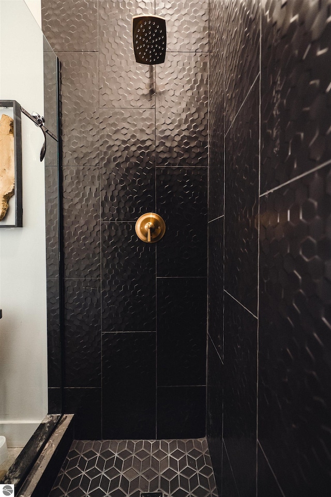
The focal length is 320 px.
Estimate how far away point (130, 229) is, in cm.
169.9
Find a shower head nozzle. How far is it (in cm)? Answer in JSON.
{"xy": [149, 39], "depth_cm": 144.5}
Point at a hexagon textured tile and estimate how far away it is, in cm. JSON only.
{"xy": [79, 108], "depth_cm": 167.9}
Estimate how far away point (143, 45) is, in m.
1.461
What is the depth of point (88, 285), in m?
1.711
